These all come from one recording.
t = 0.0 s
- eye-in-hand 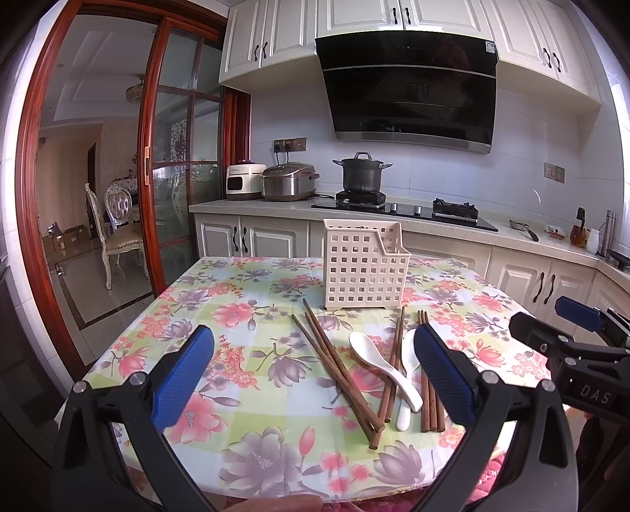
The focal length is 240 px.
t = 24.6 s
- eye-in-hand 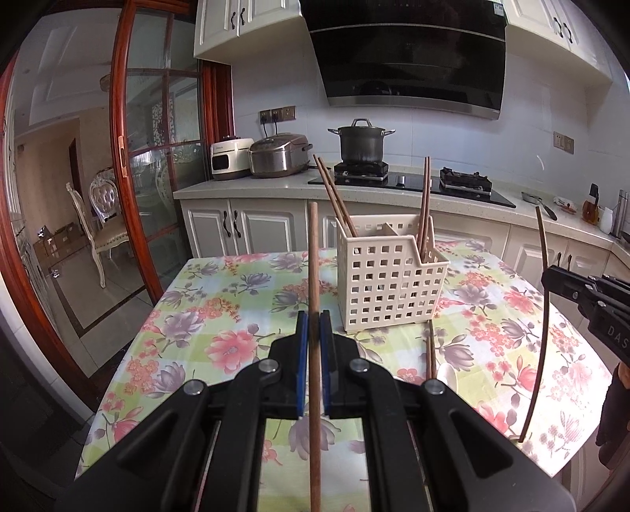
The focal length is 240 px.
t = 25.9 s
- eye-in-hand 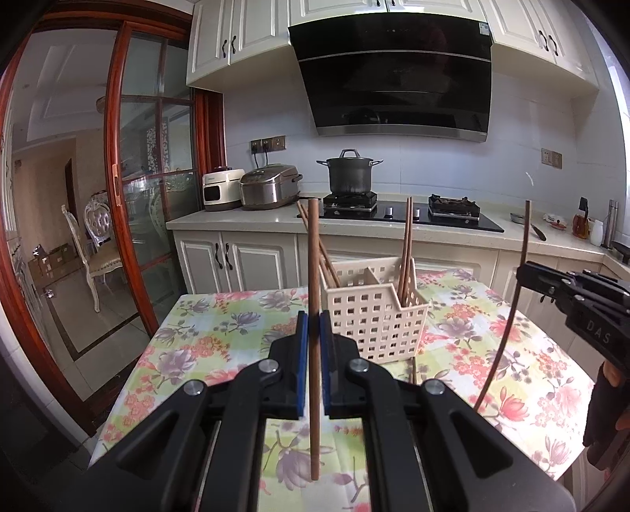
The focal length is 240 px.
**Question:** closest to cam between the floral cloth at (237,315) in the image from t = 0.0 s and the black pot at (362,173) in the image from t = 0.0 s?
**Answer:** floral cloth

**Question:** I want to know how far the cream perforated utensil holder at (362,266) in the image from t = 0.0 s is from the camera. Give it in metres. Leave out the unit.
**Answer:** 0.40

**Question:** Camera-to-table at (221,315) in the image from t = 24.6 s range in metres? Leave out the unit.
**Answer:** 0.38

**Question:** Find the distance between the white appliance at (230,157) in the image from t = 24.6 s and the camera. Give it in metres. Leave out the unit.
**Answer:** 1.18

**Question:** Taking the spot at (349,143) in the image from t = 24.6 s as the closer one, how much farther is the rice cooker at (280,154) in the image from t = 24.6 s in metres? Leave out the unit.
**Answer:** 0.14

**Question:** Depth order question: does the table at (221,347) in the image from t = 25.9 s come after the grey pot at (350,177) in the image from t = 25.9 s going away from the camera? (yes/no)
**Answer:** No

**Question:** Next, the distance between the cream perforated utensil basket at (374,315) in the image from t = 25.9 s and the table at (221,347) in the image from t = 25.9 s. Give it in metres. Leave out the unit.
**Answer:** 0.28

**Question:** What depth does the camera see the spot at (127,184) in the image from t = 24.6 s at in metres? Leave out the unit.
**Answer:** 0.93

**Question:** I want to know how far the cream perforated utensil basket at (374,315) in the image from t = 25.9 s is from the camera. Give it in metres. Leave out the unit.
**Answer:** 0.30

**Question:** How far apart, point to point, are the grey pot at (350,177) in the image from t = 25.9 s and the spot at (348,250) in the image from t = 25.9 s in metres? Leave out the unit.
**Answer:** 0.33

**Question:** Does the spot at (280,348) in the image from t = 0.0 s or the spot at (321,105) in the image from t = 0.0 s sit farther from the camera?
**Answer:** spot at (321,105) in the image from t = 0.0 s

